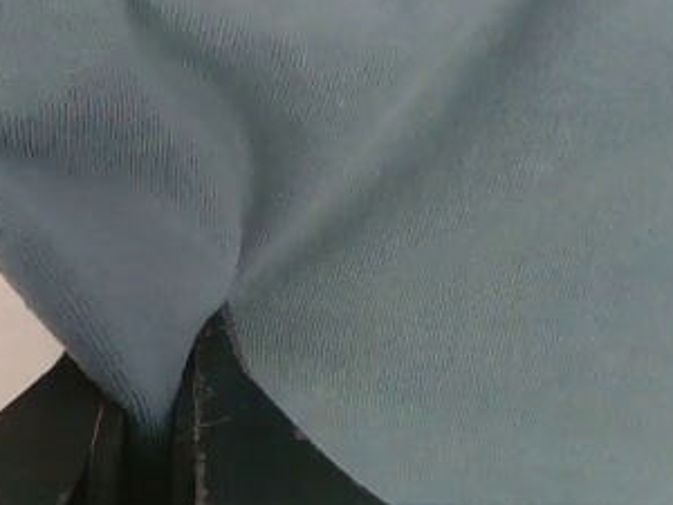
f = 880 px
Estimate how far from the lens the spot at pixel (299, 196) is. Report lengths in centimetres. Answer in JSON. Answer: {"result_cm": 15}
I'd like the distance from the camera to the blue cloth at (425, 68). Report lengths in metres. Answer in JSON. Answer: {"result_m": 0.14}
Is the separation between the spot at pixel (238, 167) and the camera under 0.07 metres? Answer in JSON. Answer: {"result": false}
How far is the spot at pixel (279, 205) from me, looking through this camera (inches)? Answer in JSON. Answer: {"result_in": 6}
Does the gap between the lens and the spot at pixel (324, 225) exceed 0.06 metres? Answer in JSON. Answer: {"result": true}
